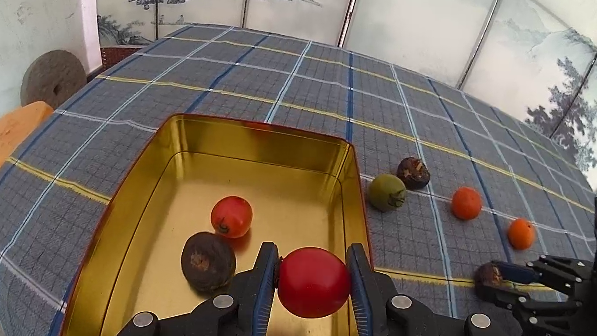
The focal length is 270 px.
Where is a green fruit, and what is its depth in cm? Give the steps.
Pixel: (386, 190)
Endpoints: (386, 173), (386, 211)
Apparent span = 211 - 173 = 38 px
Real span ≈ 3.5 cm
Distance = focal length × real span / apparent span = 270 × 3.5 / 38 = 24.9 cm
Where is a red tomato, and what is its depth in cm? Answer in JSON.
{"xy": [313, 277], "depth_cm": 9.4}
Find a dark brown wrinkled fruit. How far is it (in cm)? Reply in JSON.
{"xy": [208, 259], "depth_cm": 16.3}
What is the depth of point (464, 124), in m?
0.466
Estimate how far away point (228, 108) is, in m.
0.330
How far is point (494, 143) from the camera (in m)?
0.449
